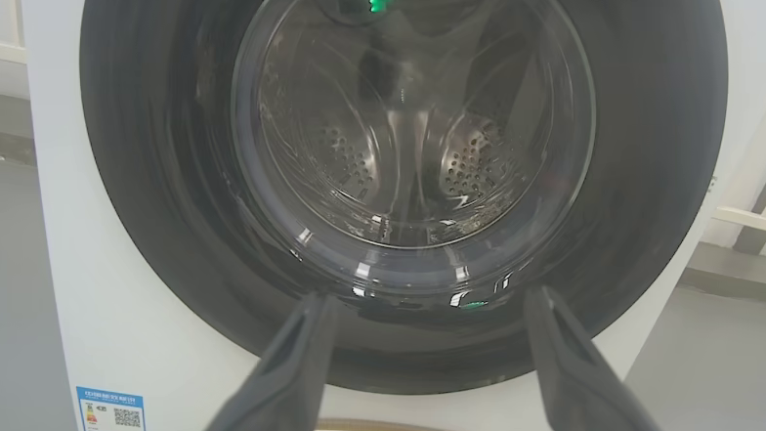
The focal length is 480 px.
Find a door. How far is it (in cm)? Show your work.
Position in the image: (649, 120)
Edges: (90, 134), (721, 134)
Span in pixels = 721 - 90 = 631 px
Real span ≈ 47.4 cm
Distance from the camera = focal length × real span / span in pixels = 480 × 47.4 / 631 = 36.1 cm
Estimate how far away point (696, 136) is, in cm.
37.1
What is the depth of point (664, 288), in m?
0.500
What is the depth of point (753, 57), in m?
0.398
